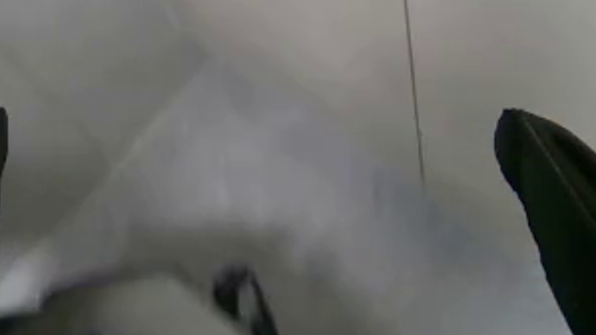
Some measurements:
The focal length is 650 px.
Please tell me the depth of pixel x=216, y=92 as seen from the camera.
Roughly 103.6 cm.
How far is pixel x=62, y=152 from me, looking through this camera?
I'd estimate 88.2 cm.
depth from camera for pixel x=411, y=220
I'd say 87.3 cm.
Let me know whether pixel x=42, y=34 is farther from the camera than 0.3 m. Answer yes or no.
Yes.
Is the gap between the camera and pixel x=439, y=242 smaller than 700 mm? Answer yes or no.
No.
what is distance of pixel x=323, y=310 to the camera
The camera is 85.7 cm from pixel x=323, y=310.
